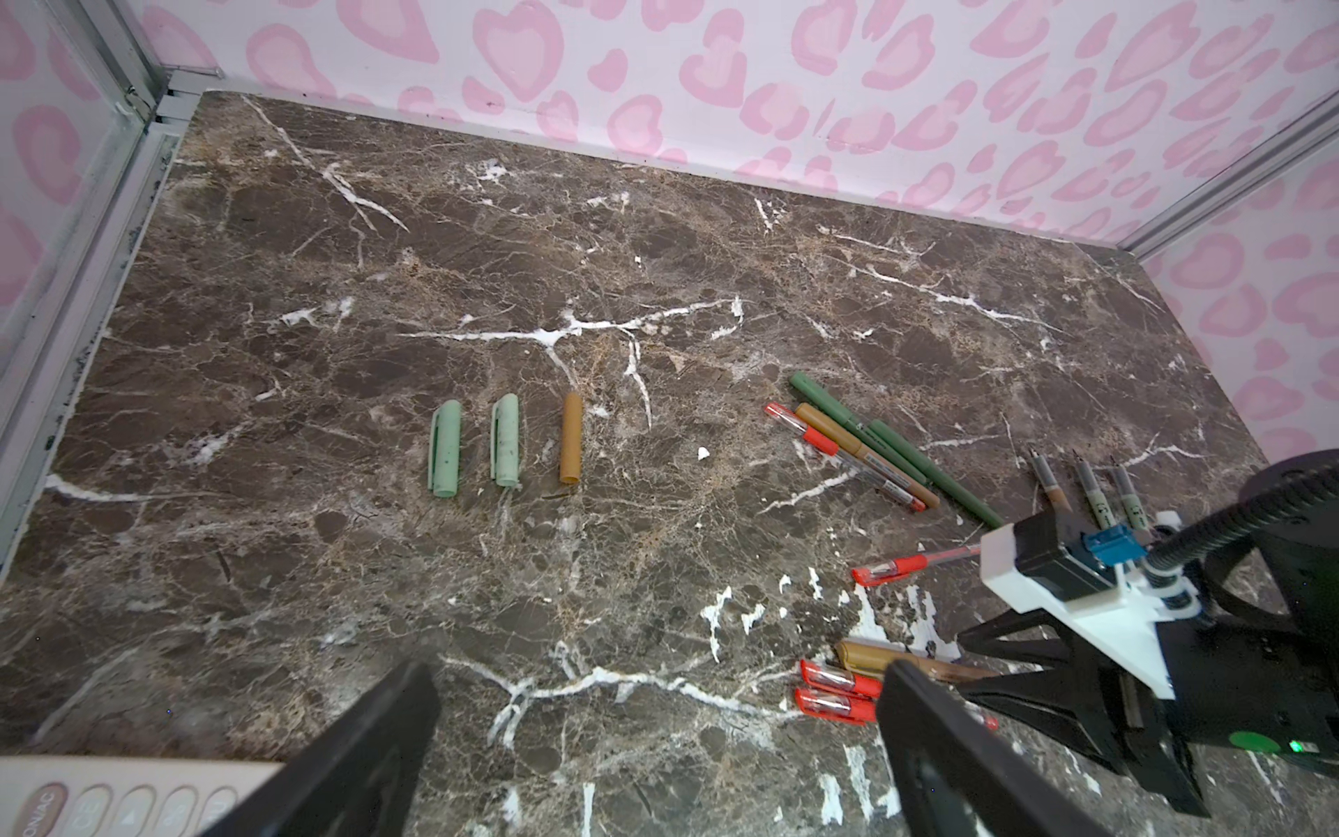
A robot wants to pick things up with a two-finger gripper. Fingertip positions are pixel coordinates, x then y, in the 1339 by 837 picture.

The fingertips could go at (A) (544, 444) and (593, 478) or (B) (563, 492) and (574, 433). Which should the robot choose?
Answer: A

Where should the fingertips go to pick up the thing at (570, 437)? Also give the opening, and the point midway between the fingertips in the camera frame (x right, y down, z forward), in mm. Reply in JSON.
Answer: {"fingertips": [[545, 440], [595, 444]], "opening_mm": 34, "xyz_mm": [-58, 16, 322]}

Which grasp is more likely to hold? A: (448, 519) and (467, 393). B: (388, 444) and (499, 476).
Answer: A

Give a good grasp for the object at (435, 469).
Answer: [[437, 520], [453, 390]]

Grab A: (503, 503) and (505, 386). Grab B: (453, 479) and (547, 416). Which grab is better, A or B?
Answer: A

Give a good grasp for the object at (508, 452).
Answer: [[472, 442], [534, 442]]

